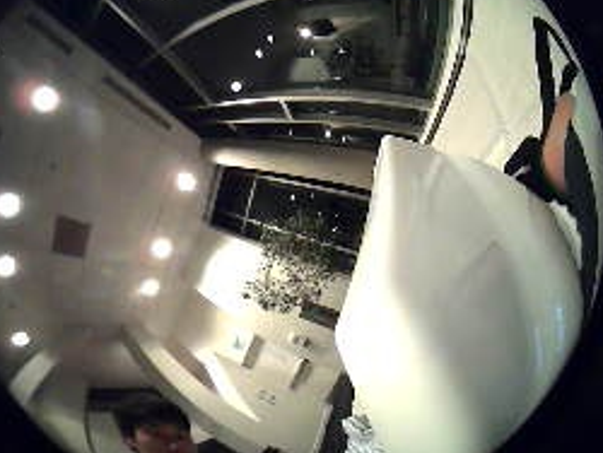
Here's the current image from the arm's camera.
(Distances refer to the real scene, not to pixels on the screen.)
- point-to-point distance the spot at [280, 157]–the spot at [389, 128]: 1.54 metres.
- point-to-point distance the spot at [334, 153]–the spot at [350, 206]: 1.34 metres.
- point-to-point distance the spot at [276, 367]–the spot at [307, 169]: 3.41 metres.
